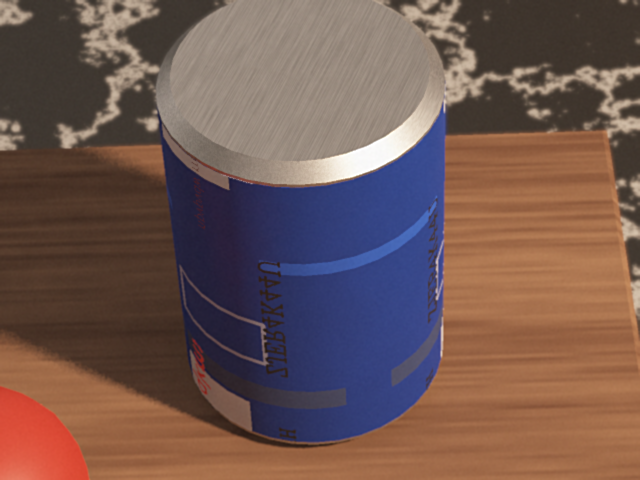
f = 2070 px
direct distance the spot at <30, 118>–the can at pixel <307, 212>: 111 centimetres.
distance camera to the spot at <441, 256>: 56 centimetres.
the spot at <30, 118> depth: 160 centimetres.
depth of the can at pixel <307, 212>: 51 centimetres.
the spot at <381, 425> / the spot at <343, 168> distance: 10 centimetres.
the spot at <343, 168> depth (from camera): 50 centimetres.
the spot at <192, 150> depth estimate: 51 centimetres.
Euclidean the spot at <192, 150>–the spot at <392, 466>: 12 centimetres.
